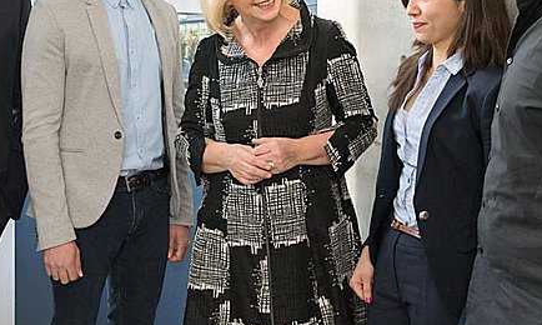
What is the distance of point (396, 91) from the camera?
8.02ft

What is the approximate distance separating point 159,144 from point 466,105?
113cm

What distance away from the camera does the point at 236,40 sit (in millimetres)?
2704

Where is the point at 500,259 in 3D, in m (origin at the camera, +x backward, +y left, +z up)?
(-1.63, -0.38, -0.16)

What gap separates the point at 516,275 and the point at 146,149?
157 cm

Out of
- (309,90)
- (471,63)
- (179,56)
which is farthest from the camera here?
(179,56)

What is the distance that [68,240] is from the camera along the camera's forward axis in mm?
2838

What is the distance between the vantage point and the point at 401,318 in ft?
7.84

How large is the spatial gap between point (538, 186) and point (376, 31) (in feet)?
5.40

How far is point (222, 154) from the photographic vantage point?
2.61m

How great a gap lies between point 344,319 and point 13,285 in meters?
1.86

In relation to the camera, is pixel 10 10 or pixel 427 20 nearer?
pixel 427 20

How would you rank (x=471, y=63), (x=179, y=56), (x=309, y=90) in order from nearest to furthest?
(x=471, y=63), (x=309, y=90), (x=179, y=56)

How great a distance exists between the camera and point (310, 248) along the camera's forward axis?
2.63 meters

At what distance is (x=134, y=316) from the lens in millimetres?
3090

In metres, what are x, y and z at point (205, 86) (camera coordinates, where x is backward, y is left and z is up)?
(-2.72, 0.18, 0.21)

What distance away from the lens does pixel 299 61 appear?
2.63 meters

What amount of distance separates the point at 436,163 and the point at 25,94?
1.28 m

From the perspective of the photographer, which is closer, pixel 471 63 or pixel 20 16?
pixel 471 63

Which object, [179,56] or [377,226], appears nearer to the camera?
[377,226]

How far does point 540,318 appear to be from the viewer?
1565mm

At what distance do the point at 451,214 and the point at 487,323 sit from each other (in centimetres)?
56

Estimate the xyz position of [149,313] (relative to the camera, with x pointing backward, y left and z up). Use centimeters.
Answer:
(-310, 39, -48)
